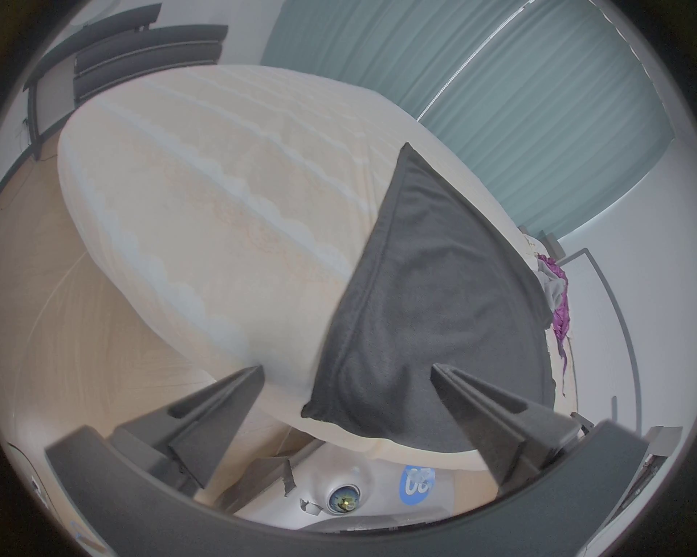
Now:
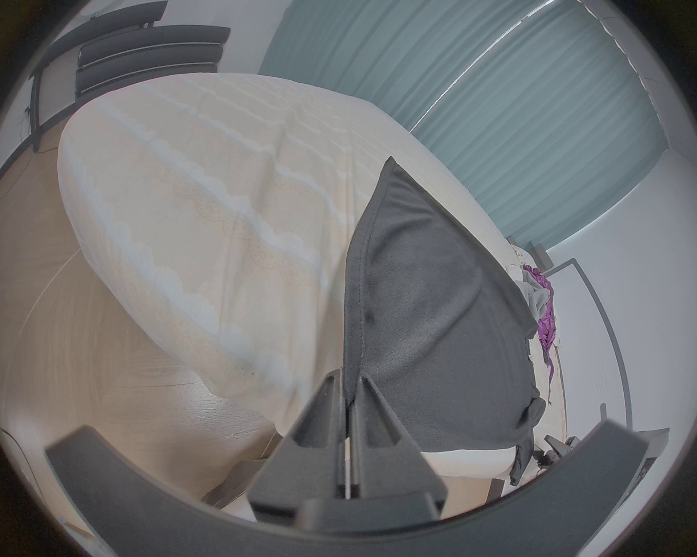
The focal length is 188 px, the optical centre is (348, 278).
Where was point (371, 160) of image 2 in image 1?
[386, 147]
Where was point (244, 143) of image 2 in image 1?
[250, 128]
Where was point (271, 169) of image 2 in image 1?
[281, 155]
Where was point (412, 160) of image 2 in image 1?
[423, 147]
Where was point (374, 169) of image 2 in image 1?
[389, 155]
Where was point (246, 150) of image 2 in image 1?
[253, 135]
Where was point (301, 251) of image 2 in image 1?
[320, 242]
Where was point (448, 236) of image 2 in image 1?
[467, 225]
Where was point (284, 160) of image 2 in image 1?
[294, 145]
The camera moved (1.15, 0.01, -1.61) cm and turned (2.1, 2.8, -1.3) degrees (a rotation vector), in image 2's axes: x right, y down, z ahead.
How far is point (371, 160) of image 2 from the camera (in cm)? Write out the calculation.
Match in image 1: (386, 147)
Lens distortion: too large to triangulate
Depth by eye: about 31.1 cm
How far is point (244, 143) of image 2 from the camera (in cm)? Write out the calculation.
Match in image 1: (250, 128)
Lens distortion: too large to triangulate
Depth by eye: about 16.1 cm
